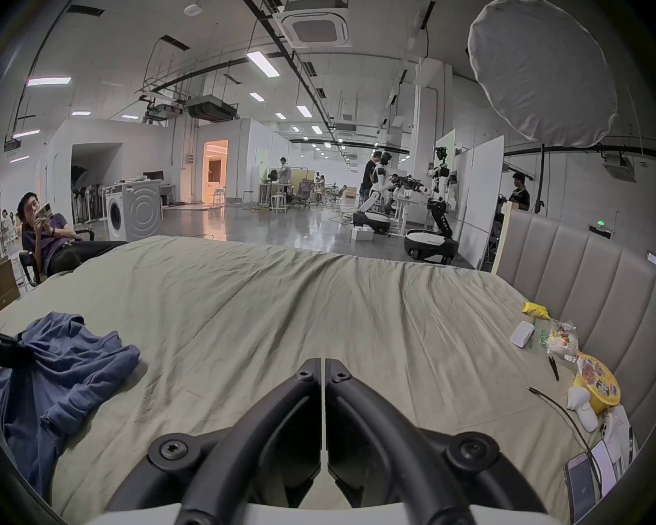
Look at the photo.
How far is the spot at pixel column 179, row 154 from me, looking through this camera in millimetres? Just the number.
5434
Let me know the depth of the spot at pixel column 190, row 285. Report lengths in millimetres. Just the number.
543
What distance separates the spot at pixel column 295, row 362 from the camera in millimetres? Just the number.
342
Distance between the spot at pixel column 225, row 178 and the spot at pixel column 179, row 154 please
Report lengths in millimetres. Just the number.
1884
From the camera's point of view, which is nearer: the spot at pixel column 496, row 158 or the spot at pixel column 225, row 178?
spot at pixel column 496, row 158
